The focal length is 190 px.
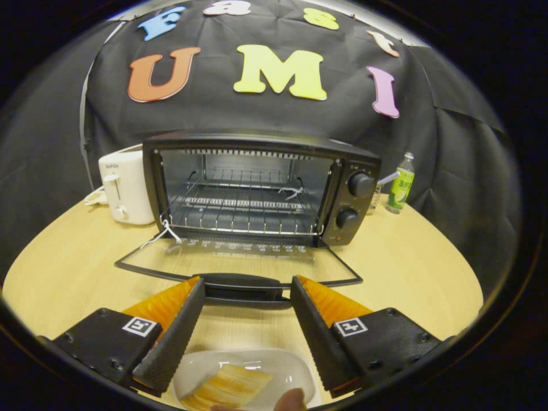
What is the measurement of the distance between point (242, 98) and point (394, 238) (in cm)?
65.9

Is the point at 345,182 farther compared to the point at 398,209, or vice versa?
the point at 398,209

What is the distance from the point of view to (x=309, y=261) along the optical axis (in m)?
0.275

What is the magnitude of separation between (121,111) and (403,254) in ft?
3.387

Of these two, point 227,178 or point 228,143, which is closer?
point 228,143

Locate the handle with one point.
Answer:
(245, 289)

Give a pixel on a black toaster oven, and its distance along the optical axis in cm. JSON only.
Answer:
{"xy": [261, 188], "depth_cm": 44.2}

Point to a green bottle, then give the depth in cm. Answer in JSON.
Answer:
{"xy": [401, 184], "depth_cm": 44.9}

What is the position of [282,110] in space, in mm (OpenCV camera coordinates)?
(42, -382, 578)

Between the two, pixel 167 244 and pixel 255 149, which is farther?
pixel 167 244

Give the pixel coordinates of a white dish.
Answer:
[274, 365]

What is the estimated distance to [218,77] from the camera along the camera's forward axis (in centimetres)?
50.0

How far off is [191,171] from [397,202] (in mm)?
554

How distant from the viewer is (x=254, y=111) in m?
0.567

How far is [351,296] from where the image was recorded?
0.212 meters

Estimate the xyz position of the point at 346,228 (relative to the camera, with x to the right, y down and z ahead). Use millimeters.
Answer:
(110, 38, 265)

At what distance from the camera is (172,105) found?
1.669ft

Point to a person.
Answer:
(292,399)

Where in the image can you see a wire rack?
(240, 214)

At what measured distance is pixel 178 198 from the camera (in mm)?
292

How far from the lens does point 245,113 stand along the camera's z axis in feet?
1.858

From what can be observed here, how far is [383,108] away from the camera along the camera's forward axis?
22.96 inches

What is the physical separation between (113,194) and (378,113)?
925mm
